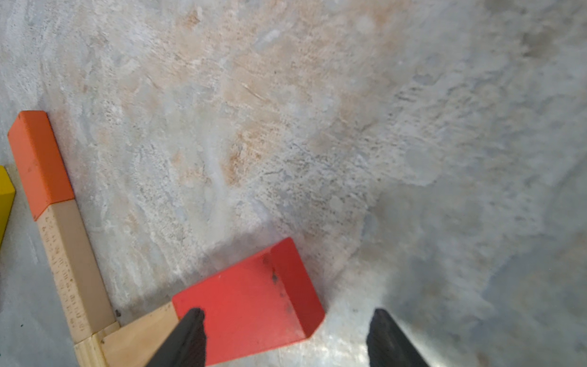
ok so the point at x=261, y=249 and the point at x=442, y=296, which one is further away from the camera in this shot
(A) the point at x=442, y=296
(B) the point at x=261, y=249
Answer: (B) the point at x=261, y=249
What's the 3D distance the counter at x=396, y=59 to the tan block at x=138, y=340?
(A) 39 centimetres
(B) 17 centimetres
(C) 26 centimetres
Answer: (B) 17 centimetres
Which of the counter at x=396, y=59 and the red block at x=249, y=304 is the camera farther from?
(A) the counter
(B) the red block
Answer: (B) the red block
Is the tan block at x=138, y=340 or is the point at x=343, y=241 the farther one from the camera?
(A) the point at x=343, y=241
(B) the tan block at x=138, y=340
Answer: (B) the tan block at x=138, y=340
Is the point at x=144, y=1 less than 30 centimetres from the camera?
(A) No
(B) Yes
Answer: (B) Yes
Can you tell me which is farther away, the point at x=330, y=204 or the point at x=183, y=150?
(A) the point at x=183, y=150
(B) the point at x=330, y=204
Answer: (A) the point at x=183, y=150
